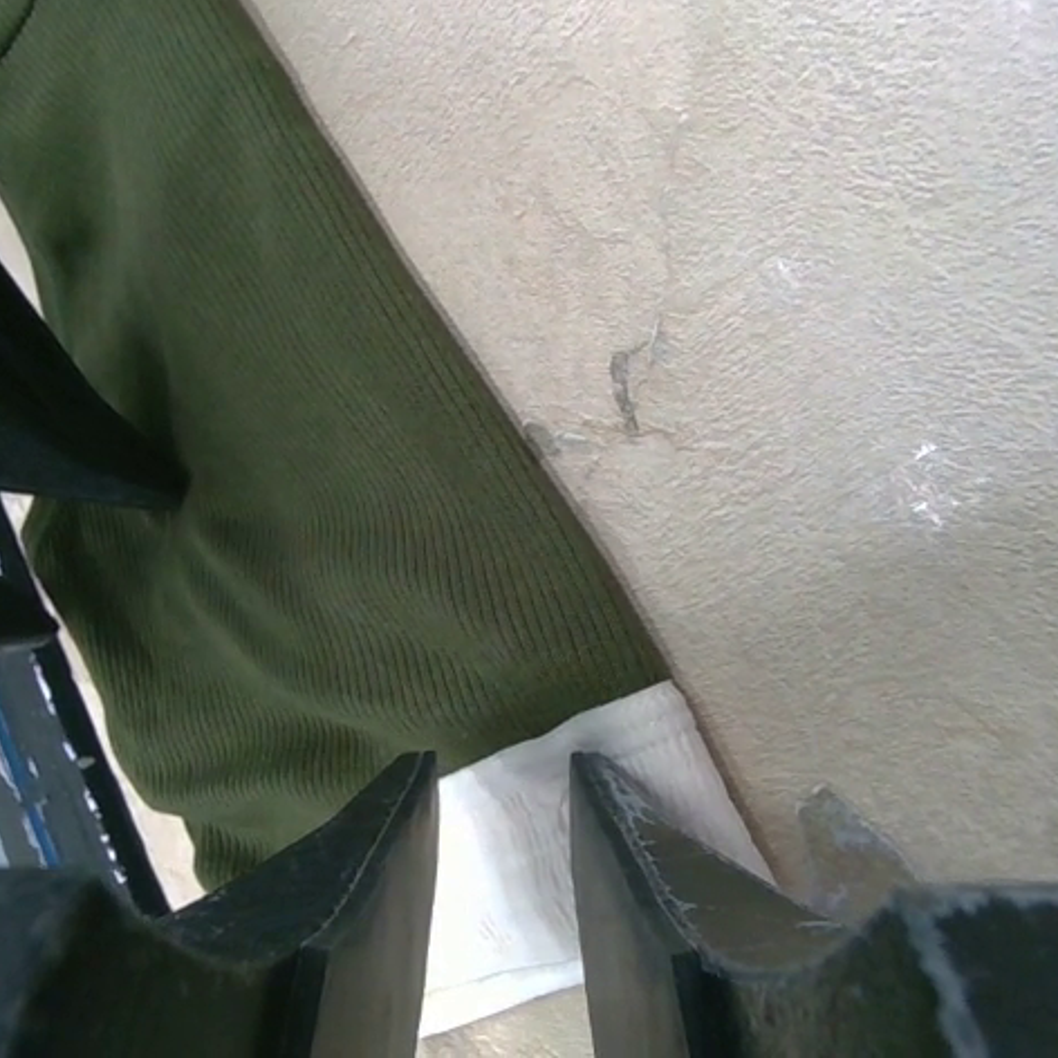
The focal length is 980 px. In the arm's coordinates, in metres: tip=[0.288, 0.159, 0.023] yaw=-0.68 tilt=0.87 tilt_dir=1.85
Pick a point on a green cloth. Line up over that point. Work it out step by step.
Green cloth: pixel (366, 610)
Going straight down, the gripper lands at: (543, 747)
Gap right in the picture: about -0.043 m
Gap up in the picture: about 0.013 m
Picture right, in the arm's axes = (cos(yaw), sin(yaw)) = (cos(-0.68), sin(-0.68)) = (0.778, -0.629)
Picture up, in the arm's axes = (-sin(yaw), cos(yaw)) = (0.629, 0.778)
Move = gap right * picture right + gap up * picture up = -0.043 * (0.778, -0.629) + 0.013 * (0.629, 0.778) = (-0.025, 0.037) m
Goal = tip + move = (0.288, 0.159) + (-0.025, 0.037) = (0.263, 0.196) m
Distance to move = sqrt((-0.025)^2 + 0.037^2) = 0.045 m
Lined up already (within 0.02 m)? 0.045 >= 0.02, so no
